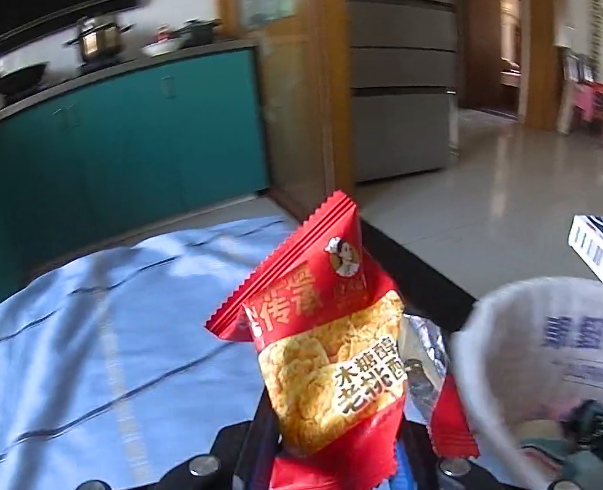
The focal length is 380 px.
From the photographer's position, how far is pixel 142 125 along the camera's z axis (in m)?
1.492

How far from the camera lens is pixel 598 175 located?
216.5 cm

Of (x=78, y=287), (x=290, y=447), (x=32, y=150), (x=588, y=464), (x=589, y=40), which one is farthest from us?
(x=589, y=40)

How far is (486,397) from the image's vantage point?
0.216 m

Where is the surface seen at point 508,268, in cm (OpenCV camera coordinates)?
(73.9, 6.3, 121.2)

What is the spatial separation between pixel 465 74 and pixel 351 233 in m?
4.977

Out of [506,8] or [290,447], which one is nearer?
[290,447]

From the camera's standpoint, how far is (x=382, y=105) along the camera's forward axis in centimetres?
175.0

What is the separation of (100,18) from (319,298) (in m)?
1.934

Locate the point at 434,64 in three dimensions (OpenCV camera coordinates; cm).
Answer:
(67.3, -98.3, 175.4)

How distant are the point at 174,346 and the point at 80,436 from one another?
0.105 metres

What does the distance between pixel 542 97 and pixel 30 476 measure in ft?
14.834

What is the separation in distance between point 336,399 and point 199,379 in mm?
174

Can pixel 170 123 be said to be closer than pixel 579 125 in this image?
Yes

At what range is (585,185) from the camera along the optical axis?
1969 millimetres

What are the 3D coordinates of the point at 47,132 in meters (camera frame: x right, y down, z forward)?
(-1.080, -0.520, 1.300)

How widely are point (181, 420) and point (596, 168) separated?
3.300 m

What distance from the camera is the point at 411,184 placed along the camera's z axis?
1.949m

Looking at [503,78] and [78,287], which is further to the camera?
[503,78]

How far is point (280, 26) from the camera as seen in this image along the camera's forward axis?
130.8 centimetres

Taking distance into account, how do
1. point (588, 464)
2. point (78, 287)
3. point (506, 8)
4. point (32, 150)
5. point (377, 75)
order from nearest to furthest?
point (588, 464) → point (78, 287) → point (32, 150) → point (377, 75) → point (506, 8)

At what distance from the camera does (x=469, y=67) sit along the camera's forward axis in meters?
4.072

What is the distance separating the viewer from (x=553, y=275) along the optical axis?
1.154m
